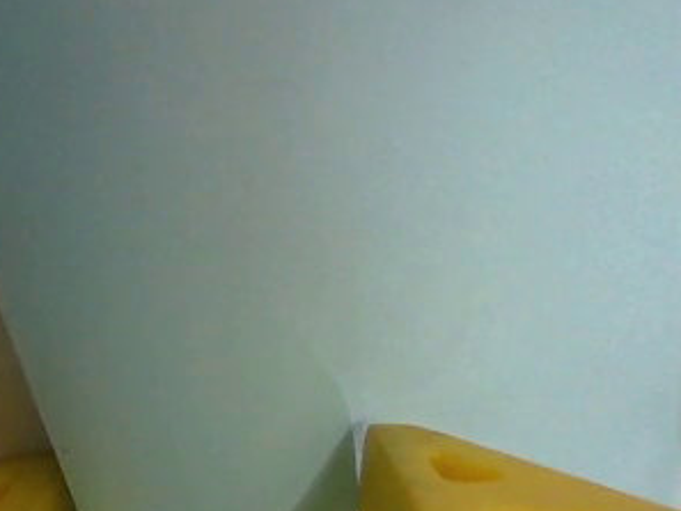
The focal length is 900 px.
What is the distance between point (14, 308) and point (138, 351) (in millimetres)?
13

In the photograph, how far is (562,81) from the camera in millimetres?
104

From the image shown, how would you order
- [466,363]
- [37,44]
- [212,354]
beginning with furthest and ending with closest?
[466,363] > [212,354] > [37,44]

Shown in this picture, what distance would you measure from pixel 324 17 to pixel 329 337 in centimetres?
3.5

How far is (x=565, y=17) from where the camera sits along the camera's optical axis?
3.92 inches

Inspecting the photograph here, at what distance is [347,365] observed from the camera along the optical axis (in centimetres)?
10.2

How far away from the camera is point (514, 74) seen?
0.099 m

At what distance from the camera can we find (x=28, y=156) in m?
0.070

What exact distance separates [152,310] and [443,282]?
37mm

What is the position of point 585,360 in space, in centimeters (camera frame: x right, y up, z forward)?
(3.2, -1.4, 13.1)

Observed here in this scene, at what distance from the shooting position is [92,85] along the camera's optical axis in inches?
2.80

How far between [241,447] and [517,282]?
0.129 ft

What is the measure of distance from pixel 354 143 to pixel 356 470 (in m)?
0.042

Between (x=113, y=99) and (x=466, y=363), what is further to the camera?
(x=466, y=363)

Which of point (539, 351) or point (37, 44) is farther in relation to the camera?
point (539, 351)

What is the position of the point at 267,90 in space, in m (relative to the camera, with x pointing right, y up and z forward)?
(-0.007, 0.015, 0.081)

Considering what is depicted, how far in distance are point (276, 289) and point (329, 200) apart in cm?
1.0

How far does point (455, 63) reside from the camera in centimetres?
9.3

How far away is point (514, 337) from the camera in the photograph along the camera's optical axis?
0.389 feet

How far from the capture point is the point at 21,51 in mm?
66

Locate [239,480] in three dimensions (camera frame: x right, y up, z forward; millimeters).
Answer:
(-11, -24, 99)

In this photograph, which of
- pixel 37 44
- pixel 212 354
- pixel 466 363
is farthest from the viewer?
pixel 466 363

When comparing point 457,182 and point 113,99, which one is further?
point 457,182
